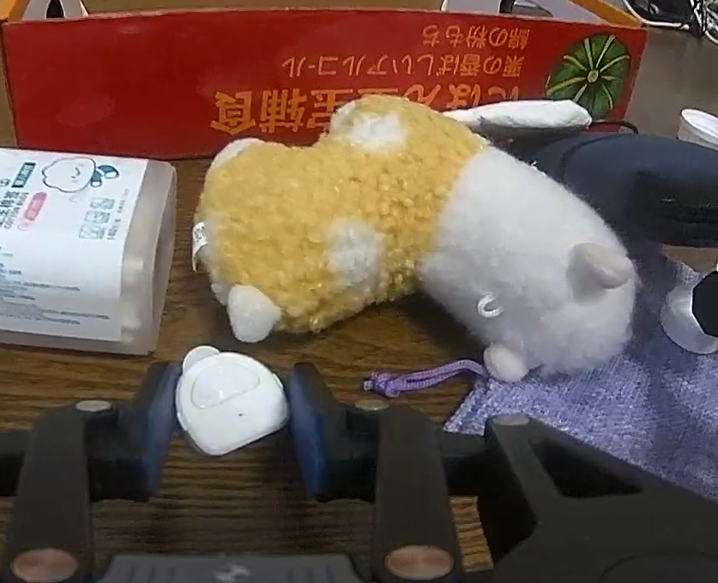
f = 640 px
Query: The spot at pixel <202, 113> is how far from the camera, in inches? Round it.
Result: Looks like 10 in.
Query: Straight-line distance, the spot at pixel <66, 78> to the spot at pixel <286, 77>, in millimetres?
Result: About 91 mm apart.
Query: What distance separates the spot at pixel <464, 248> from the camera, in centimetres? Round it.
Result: Depth: 18 cm.
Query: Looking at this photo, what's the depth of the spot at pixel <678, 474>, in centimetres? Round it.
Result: 16 cm, roughly.
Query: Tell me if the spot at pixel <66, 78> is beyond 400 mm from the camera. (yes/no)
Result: no
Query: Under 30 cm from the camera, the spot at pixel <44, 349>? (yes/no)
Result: yes
